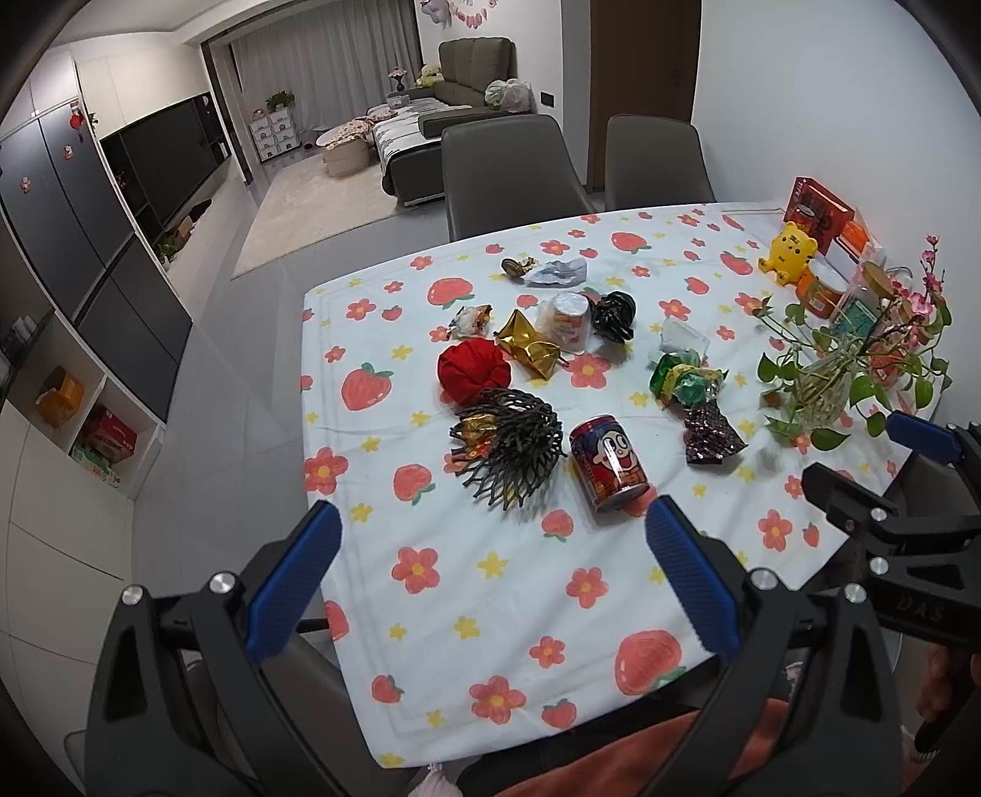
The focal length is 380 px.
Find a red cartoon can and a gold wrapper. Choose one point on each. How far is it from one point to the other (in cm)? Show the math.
Red cartoon can: pixel (608, 463), depth ≈ 36.4 cm
Gold wrapper: pixel (530, 343), depth ≈ 50.3 cm
Gap in the image plane ≈ 15.5 cm
Depth gap = 50.3 - 36.4 = 13.9 cm
Straight-line distance = √(gap in the image plane² + depth gap²) = √(15.5² + 13.9²) = 20.8 cm
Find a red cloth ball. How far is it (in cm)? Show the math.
Position in the image: (473, 369)
Opposite edges: (441, 385), (503, 354)
Span in the image = √((503 - 441)² + (385 - 354)²) = 69 px
Actual span ≈ 8.4 cm
Distance = focal length × actual span / span in the image = 380 × 8.4 / 69 = 46.3 cm
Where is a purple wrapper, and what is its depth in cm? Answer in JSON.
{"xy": [711, 434], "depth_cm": 39.4}
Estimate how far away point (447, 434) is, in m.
0.468
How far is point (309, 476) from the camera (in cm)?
44.5
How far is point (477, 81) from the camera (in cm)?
227.6
